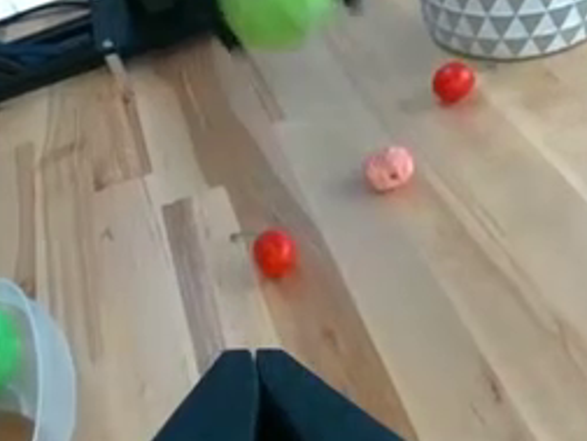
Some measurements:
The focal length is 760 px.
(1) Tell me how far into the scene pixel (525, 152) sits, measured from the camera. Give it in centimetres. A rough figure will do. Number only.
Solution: 47
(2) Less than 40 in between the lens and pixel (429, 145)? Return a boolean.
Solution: True
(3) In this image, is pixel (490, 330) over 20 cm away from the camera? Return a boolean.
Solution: True
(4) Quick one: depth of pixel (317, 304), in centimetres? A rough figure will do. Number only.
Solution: 41
